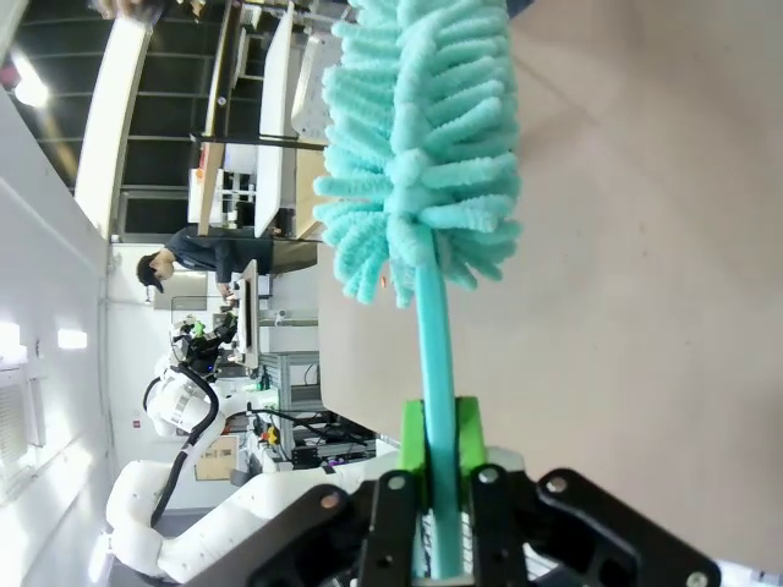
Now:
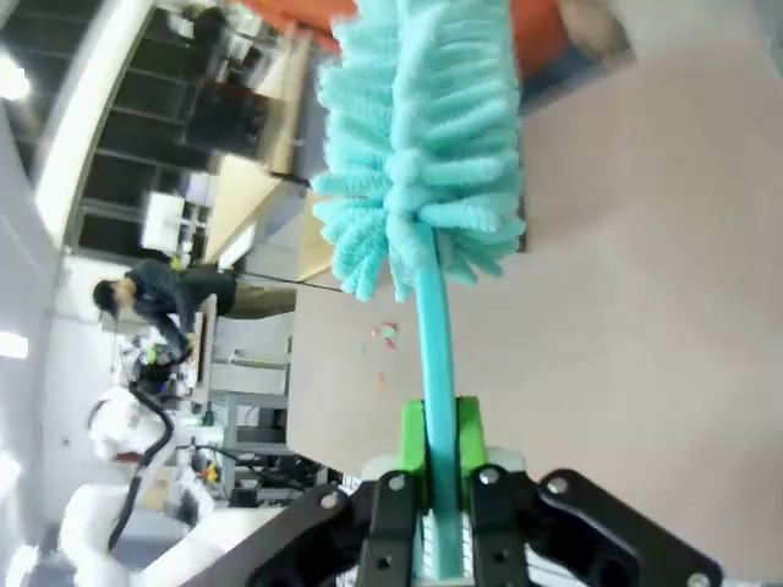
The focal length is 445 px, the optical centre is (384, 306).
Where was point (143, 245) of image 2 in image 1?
[188, 221]
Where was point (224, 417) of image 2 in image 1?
[278, 379]
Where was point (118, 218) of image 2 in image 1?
[159, 199]
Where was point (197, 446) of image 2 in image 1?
[254, 411]
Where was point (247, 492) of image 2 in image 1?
[307, 451]
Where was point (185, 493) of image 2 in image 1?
[250, 458]
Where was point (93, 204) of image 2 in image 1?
[134, 189]
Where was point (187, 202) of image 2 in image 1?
[226, 172]
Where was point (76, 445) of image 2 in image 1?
[143, 425]
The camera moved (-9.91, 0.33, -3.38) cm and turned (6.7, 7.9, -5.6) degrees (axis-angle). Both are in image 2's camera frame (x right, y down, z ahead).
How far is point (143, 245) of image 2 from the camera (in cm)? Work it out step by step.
In image 1: (188, 221)
Lens distortion: too large to triangulate
Estimated depth ≈ 566.8 cm
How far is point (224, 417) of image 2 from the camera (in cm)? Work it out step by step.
In image 1: (278, 379)
Lens distortion: too large to triangulate
Estimated depth ≈ 255.0 cm
